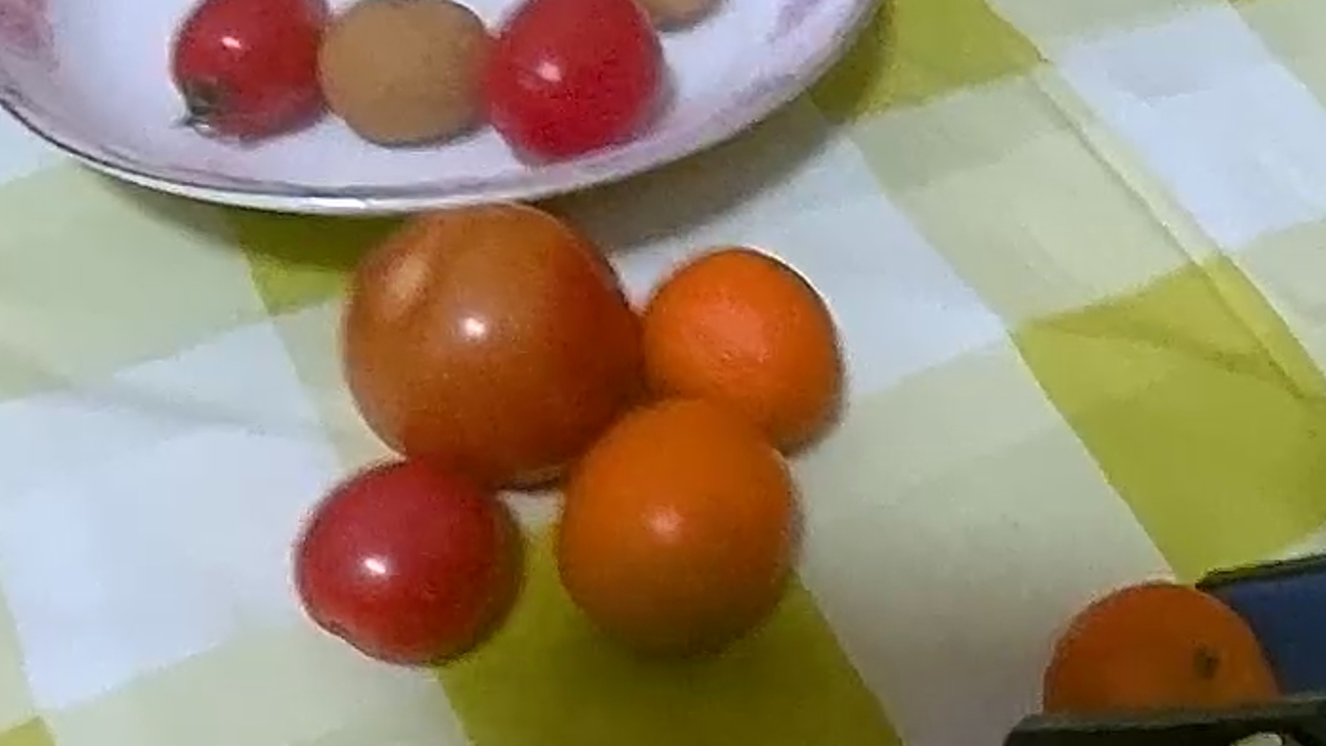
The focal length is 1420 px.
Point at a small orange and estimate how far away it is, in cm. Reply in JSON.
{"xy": [678, 515], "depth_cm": 19.2}
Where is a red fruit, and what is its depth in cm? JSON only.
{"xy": [573, 71], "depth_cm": 22.6}
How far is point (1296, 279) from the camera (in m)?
0.25
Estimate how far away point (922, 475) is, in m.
0.23
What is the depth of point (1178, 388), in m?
0.23
